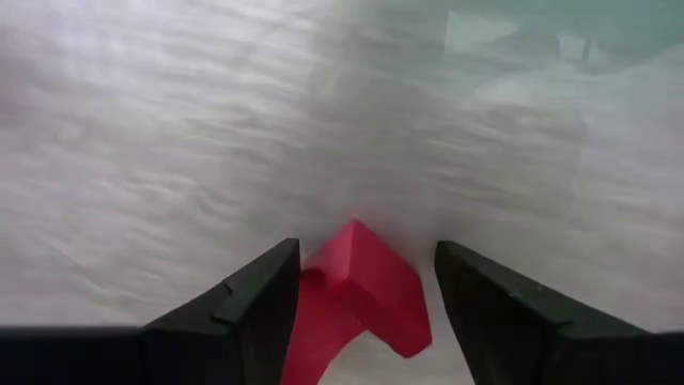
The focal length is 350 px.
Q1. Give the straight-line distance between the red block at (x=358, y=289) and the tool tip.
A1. 0.8 inches

